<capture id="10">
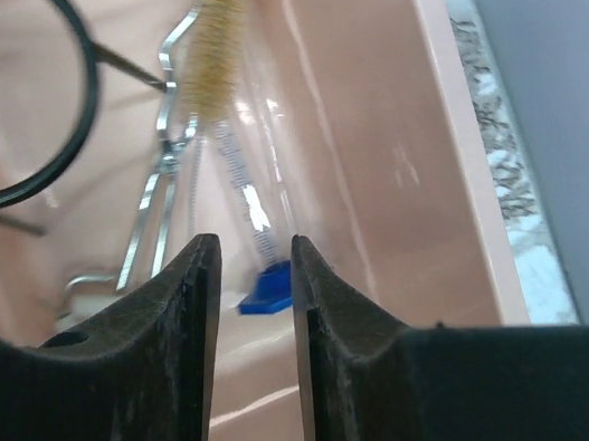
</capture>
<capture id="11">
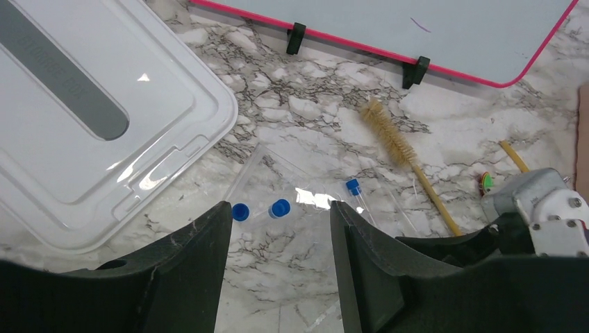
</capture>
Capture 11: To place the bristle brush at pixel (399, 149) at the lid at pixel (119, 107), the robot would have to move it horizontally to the left in the image.
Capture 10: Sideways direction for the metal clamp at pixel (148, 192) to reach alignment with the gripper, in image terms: right.
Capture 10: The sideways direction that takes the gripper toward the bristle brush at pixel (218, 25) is left.
